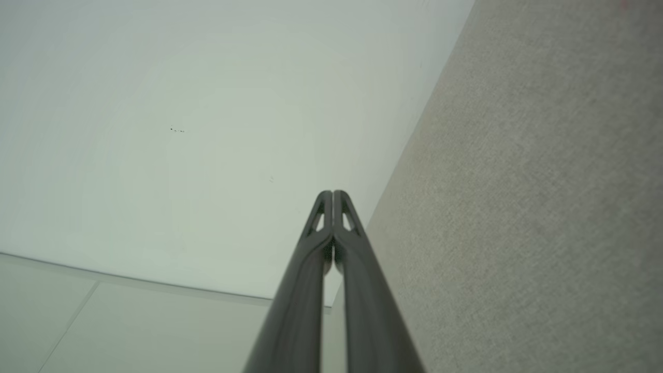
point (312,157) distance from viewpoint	0.666m
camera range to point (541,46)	0.180m
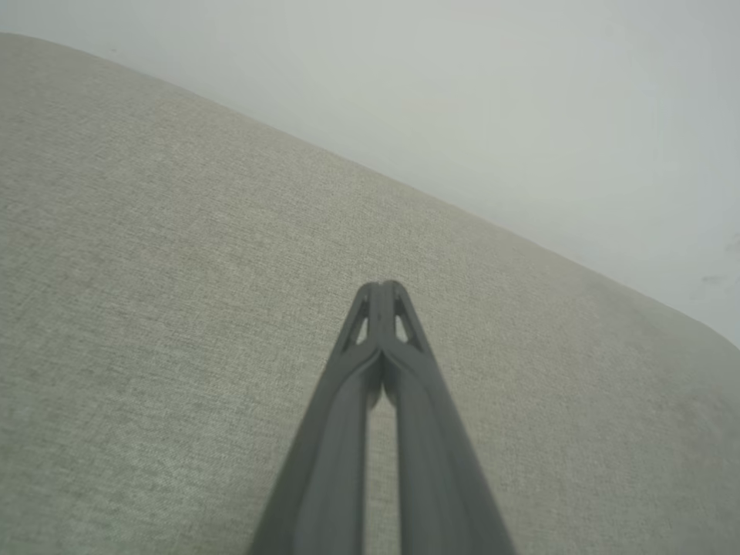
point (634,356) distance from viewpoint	0.356m
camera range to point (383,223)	0.347m
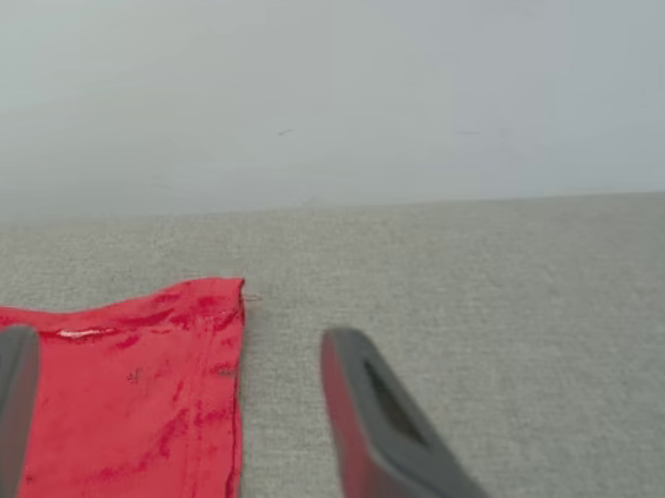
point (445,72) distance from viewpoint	0.570m
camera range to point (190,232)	0.413m
